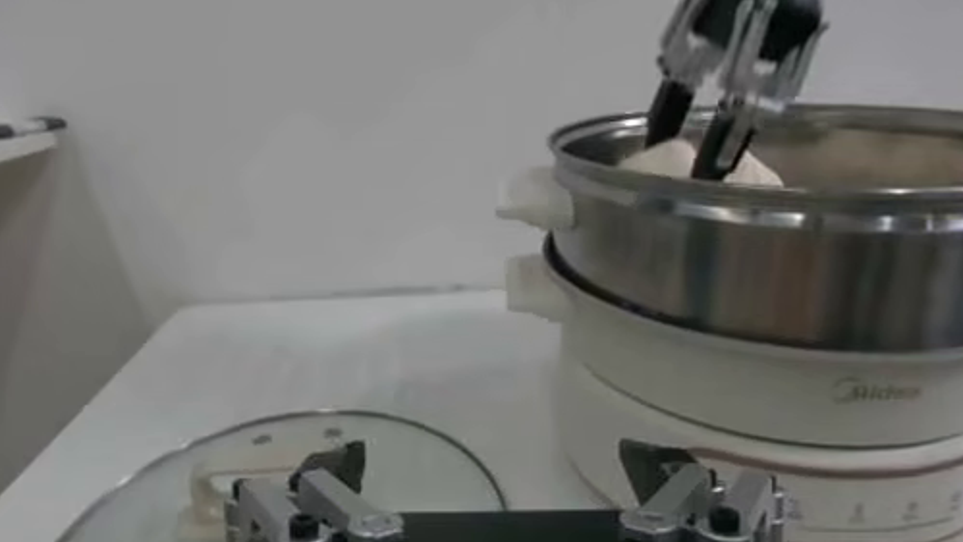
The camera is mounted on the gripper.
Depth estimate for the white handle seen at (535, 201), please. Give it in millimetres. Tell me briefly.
About 370 millimeters.
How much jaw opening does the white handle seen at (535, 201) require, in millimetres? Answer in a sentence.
I'd say 43 millimeters.
